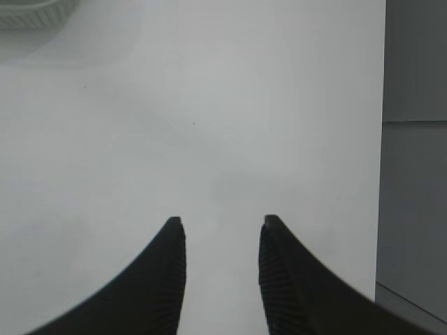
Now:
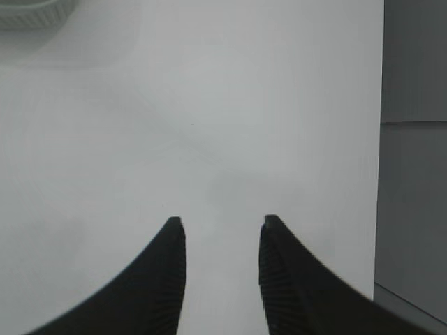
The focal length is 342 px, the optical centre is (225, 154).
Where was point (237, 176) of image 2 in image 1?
[237, 176]
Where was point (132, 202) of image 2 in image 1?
[132, 202]
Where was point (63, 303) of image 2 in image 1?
[63, 303]
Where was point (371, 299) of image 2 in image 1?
[373, 299]
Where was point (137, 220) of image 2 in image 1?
[138, 220]
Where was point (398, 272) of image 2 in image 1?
[399, 272]
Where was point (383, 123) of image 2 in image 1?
[384, 123]
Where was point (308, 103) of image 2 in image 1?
[309, 103]
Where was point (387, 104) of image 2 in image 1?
[388, 103]
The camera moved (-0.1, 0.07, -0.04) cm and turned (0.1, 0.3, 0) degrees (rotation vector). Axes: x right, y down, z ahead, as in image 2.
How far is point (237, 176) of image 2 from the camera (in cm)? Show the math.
Match in image 1: (237, 176)
Lens distortion: small
Without the rotation = (237, 176) rotated by (-0.1, -0.3, 0) degrees = (235, 177)
Disparity in x = 235 - 237 = -2 px, too small to triangulate
Estimated depth ≈ 35.2 cm
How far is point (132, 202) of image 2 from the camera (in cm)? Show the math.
Match in image 1: (132, 202)
Lens distortion: small
Without the rotation = (132, 202) rotated by (-0.1, -0.3, 0) degrees = (130, 203)
Disparity in x = 130 - 132 = -2 px, too small to triangulate
Estimated depth ≈ 31.9 cm
